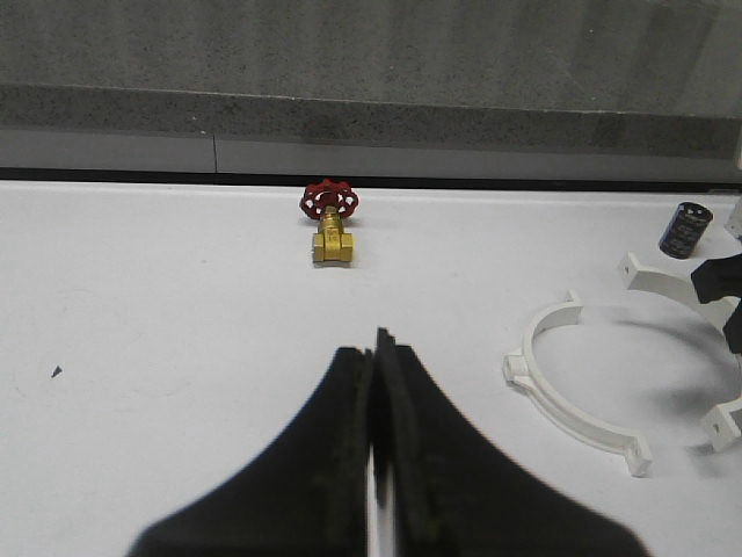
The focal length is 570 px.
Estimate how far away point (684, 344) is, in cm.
45.4
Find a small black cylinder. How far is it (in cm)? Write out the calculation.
Location: (691, 217)
Edges: (669, 255), (699, 205)
Size in the image = √((699 − 669)² + (255 − 205)²) = 58 px
True size ≈ 5.3 cm
Depth = focal length × true size / size in the image = 570 × 5.3 / 58 = 52.1 cm
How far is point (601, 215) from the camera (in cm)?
58.9
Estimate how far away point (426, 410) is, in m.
0.091
